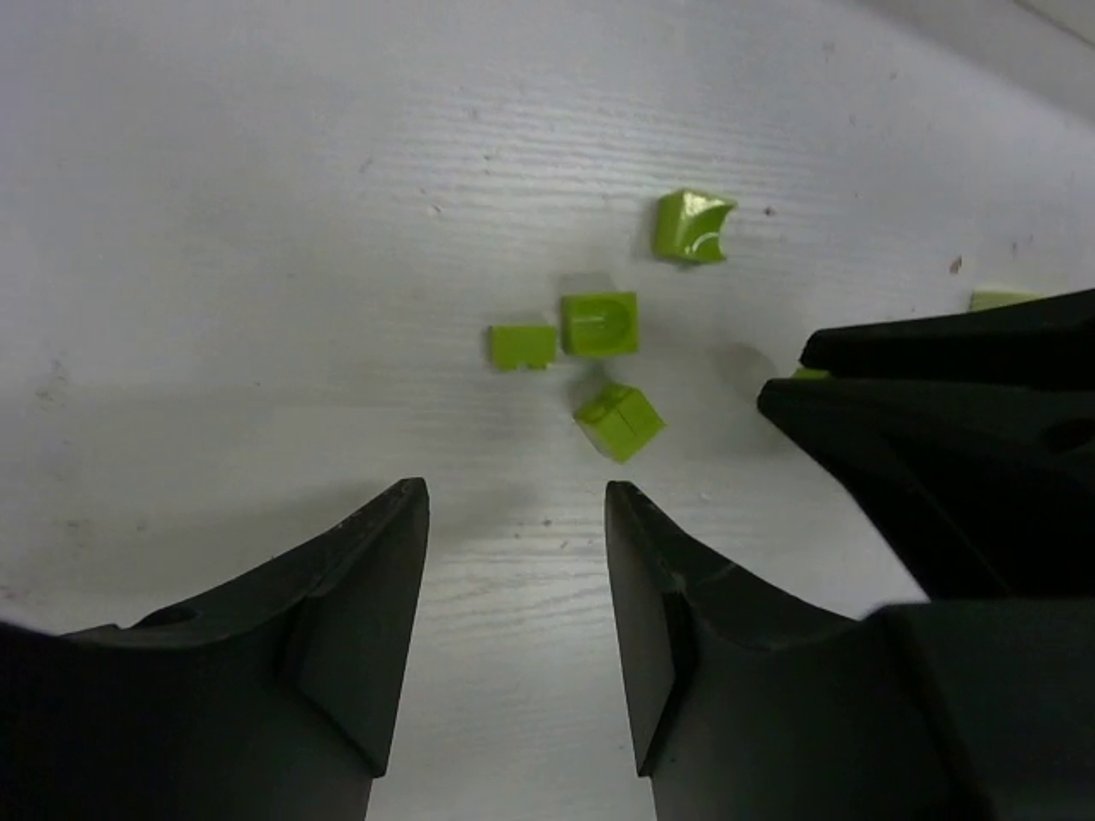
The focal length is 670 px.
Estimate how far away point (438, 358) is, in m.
0.17
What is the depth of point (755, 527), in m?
0.20
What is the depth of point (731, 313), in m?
0.19
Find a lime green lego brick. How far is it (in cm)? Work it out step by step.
Location: (599, 320)
Edges: (563, 324), (637, 324)
Apparent size = 637 - 563 = 74 px
Physical size ≈ 1.9 cm
Distance = focal length × physical size / apparent size = 670 × 1.9 / 74 = 17.2 cm
